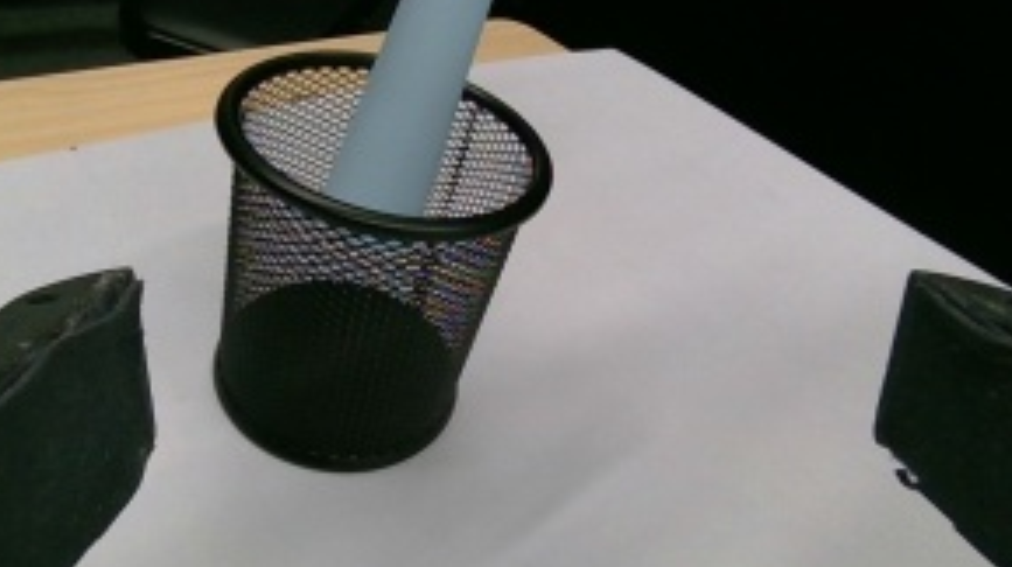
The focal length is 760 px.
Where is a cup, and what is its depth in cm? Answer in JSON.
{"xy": [358, 285], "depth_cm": 18.8}
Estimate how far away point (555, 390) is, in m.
0.286
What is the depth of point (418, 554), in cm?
22.2
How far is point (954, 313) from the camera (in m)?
0.081
